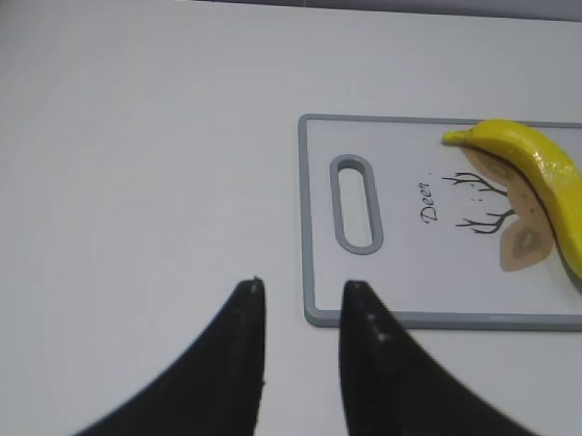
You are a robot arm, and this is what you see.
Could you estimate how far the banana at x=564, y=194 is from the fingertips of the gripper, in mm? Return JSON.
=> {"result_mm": 381}
